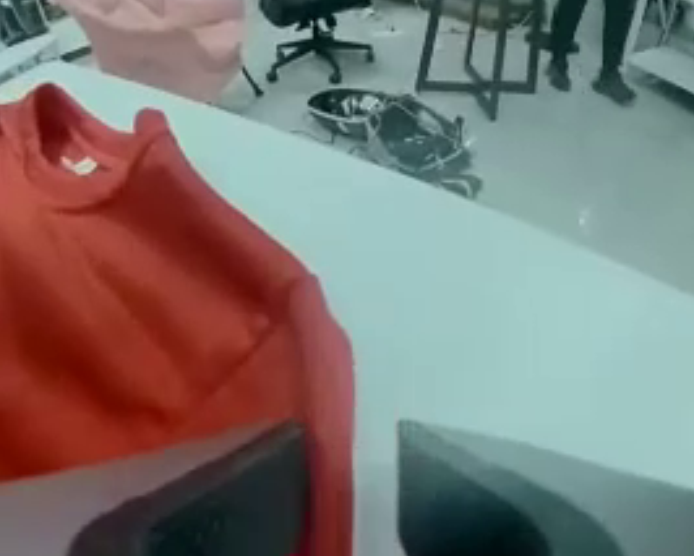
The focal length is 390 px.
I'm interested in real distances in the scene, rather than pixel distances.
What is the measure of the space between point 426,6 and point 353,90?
2.027 metres

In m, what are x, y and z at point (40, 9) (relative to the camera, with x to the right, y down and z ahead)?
(-2.780, -2.331, 2.499)

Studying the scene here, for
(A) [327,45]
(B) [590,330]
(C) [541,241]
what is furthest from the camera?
(A) [327,45]

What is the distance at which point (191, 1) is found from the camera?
4.952ft

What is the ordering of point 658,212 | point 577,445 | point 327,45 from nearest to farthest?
point 577,445, point 658,212, point 327,45

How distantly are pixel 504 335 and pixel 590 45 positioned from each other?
10.912ft

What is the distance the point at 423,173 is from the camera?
1.380 metres

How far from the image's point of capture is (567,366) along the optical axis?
13.6 centimetres

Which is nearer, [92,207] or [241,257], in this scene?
[241,257]

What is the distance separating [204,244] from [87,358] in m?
0.068

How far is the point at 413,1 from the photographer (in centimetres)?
302.5

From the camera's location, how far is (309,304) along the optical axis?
0.457ft

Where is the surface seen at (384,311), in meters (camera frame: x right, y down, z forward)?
(0.015, 0.014, 0.158)

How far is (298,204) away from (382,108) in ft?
4.873

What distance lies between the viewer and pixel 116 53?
51.03 inches

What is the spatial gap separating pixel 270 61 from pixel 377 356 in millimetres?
2559

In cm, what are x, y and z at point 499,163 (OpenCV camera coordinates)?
(62.8, -46.3, 150.4)

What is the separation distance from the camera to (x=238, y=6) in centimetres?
155.9

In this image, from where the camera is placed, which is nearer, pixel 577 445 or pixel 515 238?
pixel 577 445

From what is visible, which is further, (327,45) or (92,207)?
(327,45)

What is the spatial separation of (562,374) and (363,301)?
0.268 feet

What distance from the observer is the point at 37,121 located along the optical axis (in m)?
0.234

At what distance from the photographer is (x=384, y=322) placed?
15.5 cm
